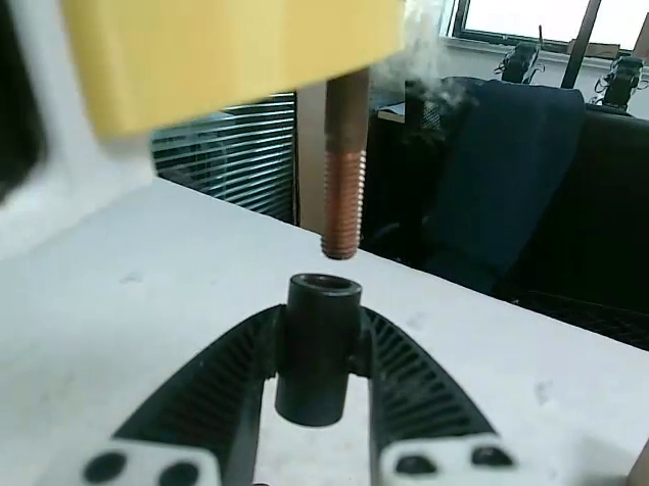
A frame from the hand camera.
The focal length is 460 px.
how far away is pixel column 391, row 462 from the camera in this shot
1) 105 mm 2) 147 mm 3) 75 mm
3
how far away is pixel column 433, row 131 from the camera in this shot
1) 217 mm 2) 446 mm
2
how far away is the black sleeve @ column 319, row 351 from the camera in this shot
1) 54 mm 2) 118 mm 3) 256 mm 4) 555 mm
2
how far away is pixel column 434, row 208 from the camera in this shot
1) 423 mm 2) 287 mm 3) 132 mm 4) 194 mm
1
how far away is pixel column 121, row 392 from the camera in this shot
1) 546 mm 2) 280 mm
2
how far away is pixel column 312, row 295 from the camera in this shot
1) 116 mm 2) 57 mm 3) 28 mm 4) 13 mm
1
